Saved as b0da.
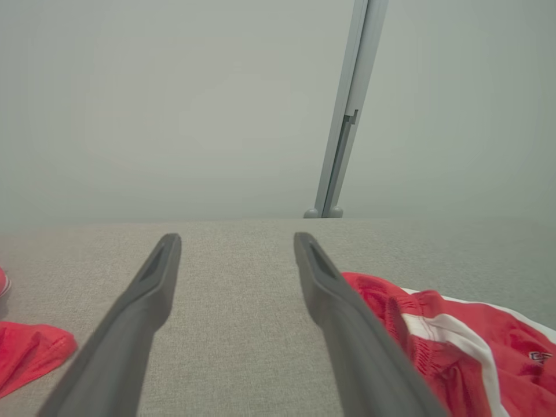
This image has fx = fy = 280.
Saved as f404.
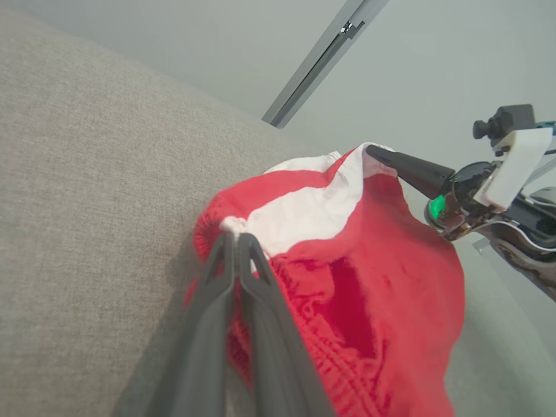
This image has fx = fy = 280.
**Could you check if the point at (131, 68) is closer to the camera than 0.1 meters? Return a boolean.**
False

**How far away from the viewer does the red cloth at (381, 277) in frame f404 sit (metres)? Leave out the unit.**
0.208

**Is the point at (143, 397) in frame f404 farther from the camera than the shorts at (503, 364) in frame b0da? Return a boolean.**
False

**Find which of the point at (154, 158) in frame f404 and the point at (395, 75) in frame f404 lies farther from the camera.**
point at (395, 75) in frame f404

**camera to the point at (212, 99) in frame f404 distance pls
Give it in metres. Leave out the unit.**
0.289

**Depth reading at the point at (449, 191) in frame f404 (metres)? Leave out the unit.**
0.276

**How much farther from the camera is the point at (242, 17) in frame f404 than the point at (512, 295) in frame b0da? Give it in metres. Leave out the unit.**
0.138

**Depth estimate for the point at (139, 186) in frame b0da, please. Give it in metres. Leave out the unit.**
0.653

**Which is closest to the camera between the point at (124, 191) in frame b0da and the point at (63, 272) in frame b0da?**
point at (63, 272) in frame b0da

